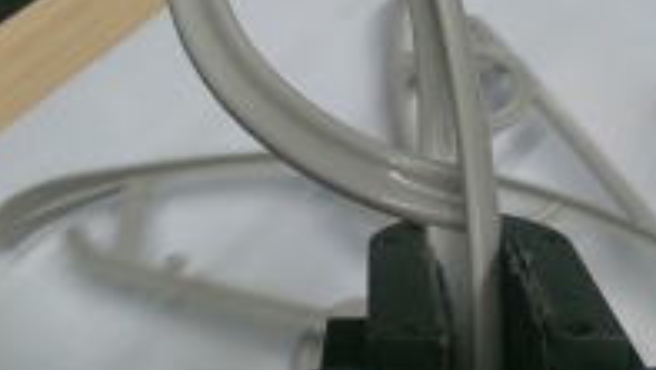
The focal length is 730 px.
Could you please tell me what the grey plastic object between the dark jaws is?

It looks like a plastic clothes hanger.

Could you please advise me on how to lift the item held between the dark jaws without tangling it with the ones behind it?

Keep a firm grip on it and lift it slowly, making sure it doesn't catch on the others.

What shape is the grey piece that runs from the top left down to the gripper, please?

It is a smooth, curved arc.

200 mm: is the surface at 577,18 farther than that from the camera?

Yes

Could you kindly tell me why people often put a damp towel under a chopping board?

It helps stop the board from slipping while they chop.

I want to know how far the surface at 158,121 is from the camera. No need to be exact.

429 mm

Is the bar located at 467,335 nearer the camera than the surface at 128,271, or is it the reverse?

The bar located at 467,335

